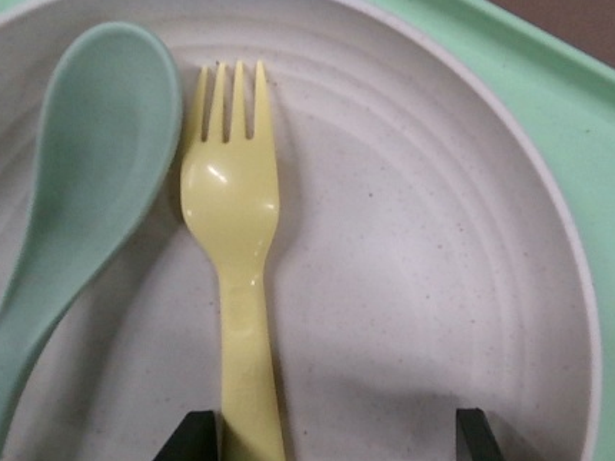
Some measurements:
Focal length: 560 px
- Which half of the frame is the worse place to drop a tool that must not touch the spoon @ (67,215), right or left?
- left
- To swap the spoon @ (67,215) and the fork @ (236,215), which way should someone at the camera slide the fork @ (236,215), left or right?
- left
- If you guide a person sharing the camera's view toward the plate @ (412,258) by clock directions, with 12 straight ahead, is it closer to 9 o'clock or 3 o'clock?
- 3 o'clock
